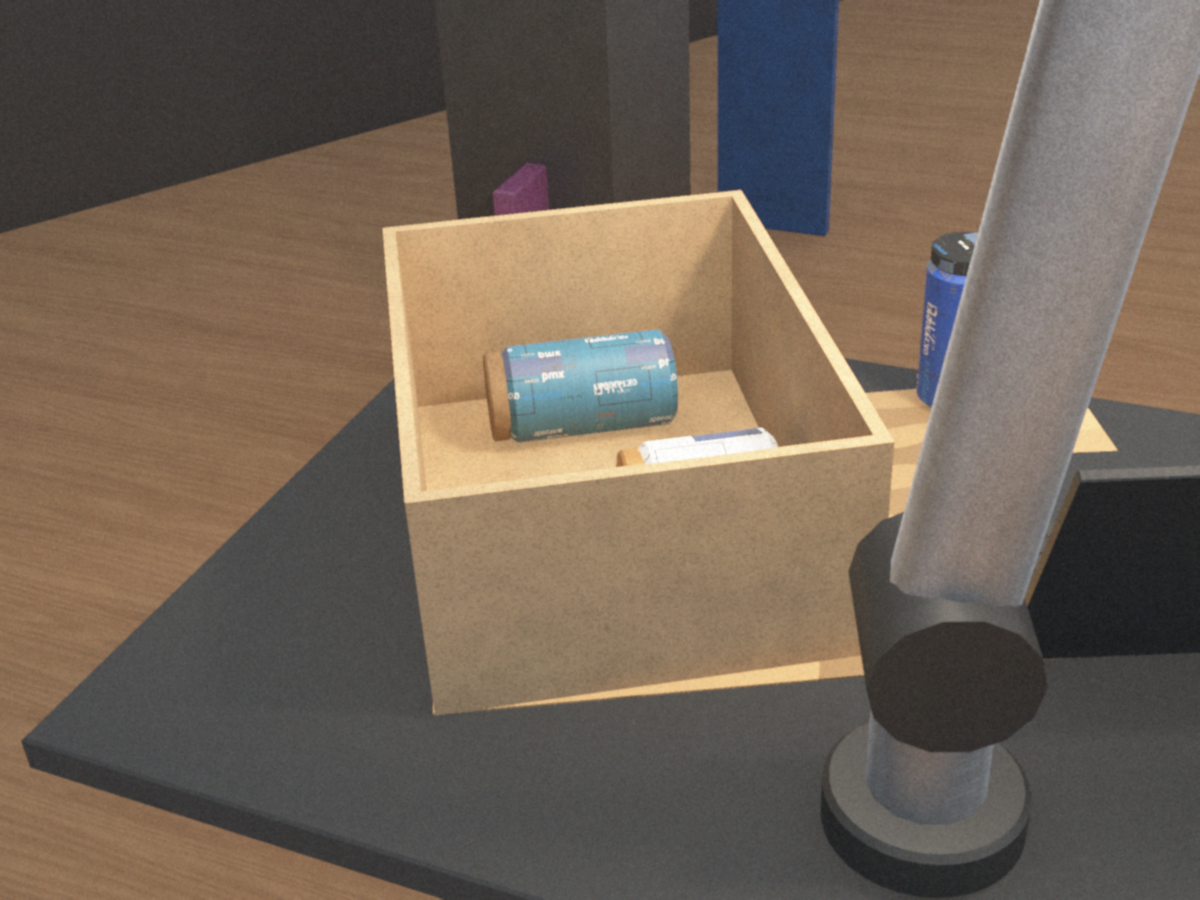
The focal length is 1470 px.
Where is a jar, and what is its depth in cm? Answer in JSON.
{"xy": [581, 386], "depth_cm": 118.5}
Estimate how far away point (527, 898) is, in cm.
83.8
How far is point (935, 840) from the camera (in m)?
0.813
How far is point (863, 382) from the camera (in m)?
1.297
